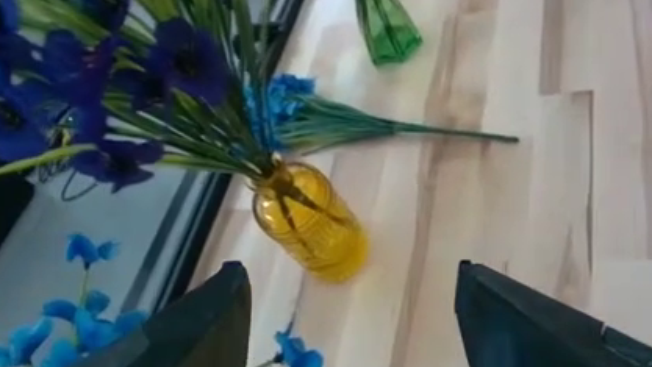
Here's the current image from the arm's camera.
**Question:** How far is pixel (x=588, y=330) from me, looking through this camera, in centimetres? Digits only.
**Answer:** 7.4

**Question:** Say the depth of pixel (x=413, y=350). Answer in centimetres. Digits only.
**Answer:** 37.3

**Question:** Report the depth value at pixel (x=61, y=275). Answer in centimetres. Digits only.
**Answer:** 205.2

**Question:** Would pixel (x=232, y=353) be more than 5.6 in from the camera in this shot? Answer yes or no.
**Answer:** no

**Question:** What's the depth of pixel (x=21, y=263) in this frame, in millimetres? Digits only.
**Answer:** 2237

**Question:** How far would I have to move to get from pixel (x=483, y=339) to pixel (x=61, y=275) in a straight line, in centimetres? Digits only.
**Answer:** 228.9

